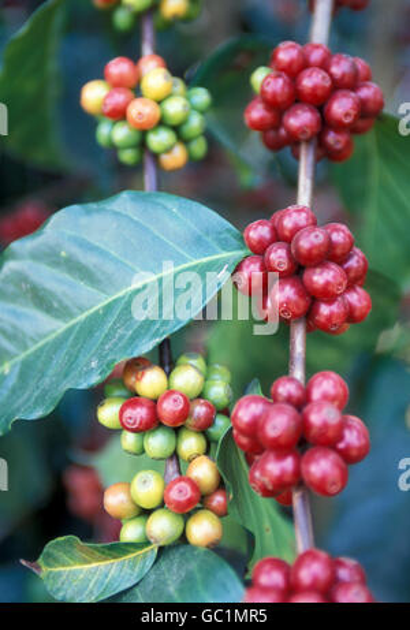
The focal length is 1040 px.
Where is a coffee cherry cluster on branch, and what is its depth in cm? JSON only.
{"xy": [313, 100], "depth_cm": 38.1}
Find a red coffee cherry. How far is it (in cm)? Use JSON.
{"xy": [324, 470], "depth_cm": 29.5}
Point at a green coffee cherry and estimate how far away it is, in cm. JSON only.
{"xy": [164, 526], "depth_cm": 33.6}
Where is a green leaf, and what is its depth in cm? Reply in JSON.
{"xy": [254, 506], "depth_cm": 35.1}
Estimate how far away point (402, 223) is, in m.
0.509
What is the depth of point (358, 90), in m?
0.395
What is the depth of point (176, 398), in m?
0.343
